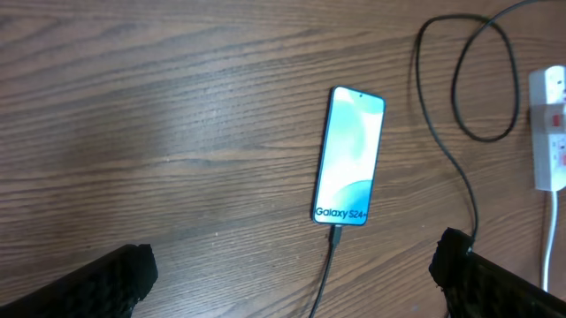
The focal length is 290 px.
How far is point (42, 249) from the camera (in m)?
0.233
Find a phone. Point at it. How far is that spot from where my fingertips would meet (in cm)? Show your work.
Where the fingertips would meet: pixel (280, 261), depth ~ 9.5 cm
Phone: pixel (356, 109), depth ~ 33.2 cm
Ahead = object depth - fingertip depth = 33.2 - 9.5 = 23.7 cm
Right of the fingertips ~ 8.5 cm
Down from the fingertips ~ -9.3 cm
Straight-line distance = sqrt(ahead**2 + right**2 + down**2) = sqrt(23.7**2 + 8.5**2 + (-9.3)**2) = 26.8 cm
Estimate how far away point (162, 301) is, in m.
0.273
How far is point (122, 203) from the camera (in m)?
0.253
